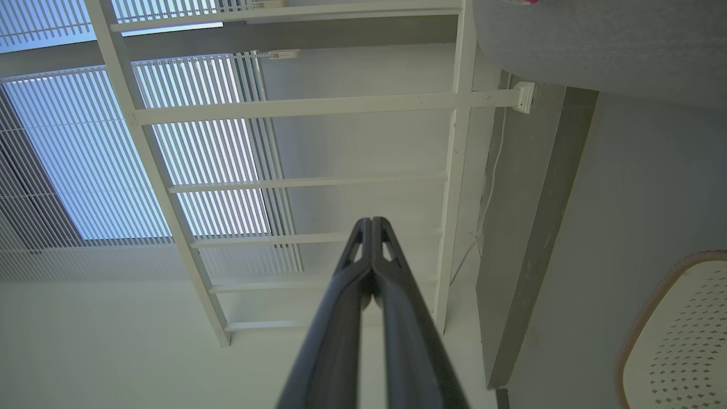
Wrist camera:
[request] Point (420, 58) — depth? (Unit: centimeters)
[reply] ~86.9 cm.
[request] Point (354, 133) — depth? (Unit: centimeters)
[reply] ~96.9 cm.
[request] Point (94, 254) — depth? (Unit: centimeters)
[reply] ~126.3 cm.
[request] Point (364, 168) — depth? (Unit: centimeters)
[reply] ~103.0 cm.
